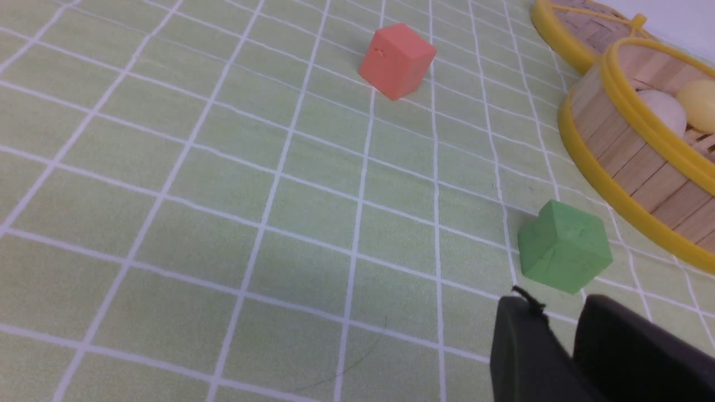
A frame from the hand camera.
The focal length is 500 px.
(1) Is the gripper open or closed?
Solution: The gripper looks closed or nearly so, with its dark fingers close together.
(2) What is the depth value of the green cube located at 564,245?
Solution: The green cube located at 564,245 sits about 277 mm away.
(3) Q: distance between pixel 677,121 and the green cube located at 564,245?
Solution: Looks like 188 mm.
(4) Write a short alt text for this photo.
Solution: A robot gripper over a pale green checked surface with a red block, a green block and a yellow-rimmed basket holding rounded items.
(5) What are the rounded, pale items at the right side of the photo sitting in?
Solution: They are in a round brown basket with yellow bands.
